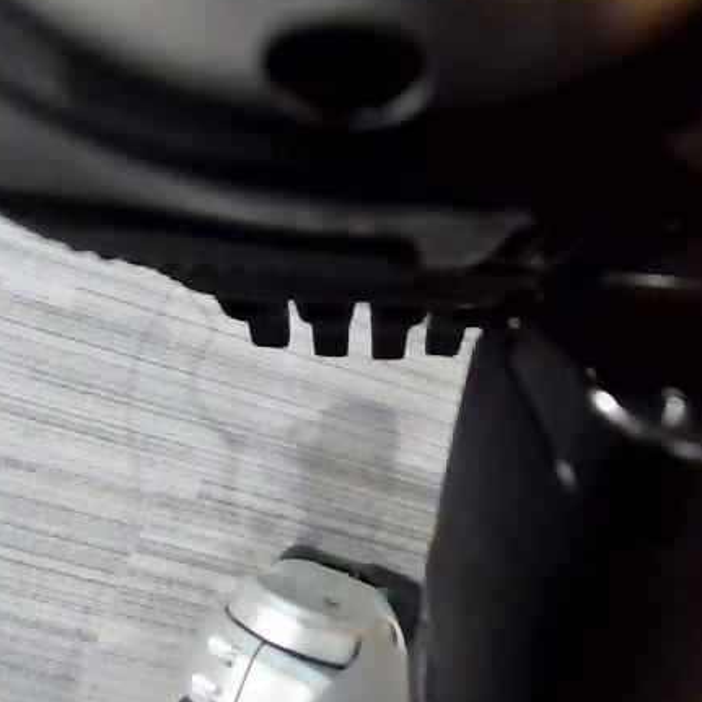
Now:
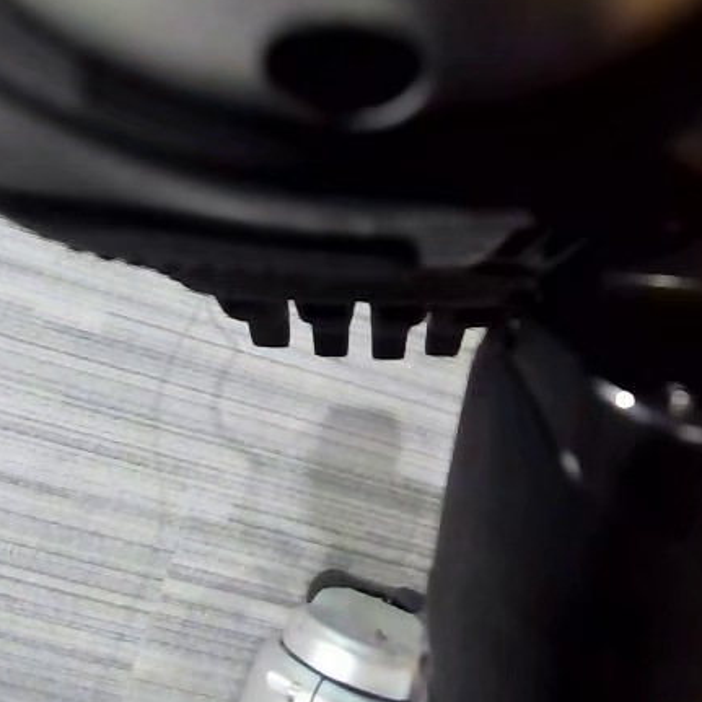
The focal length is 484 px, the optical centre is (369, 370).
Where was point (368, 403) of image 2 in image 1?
[341, 382]
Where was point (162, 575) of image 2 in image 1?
[129, 550]
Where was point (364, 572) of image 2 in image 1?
[333, 548]
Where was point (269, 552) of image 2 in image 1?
[238, 529]
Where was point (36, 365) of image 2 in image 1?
[3, 339]
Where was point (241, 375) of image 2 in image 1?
[214, 353]
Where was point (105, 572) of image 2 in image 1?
[71, 546]
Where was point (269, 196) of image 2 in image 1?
on the gripper
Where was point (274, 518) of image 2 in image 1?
[244, 495]
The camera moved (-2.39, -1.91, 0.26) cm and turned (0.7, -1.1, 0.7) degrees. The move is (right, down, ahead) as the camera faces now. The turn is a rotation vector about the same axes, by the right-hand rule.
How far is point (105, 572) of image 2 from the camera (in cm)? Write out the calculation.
Match in image 1: (71, 546)
Lens distortion: small
With the camera's turn undone = (71, 546) rotated by (-0.7, 1.1, -0.7) degrees = (85, 554)
Parallax in x = 85 − 105 = -20 px
Pixels from centre = 85 − 369 = -284 px
Depth = (focal length × move right − pixels from centre × move ahead) / parallax = (484 × (-2.39) − (-284) × 0.26) / (-20) = (-1156.76 − (-73.84)) / (-20) = -1082.92 / (-20) = 54.1 cm
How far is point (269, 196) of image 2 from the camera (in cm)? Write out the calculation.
Match in image 1: it moves with the camera, so can't triangulate
Depth by eye ≈ 5.1 cm
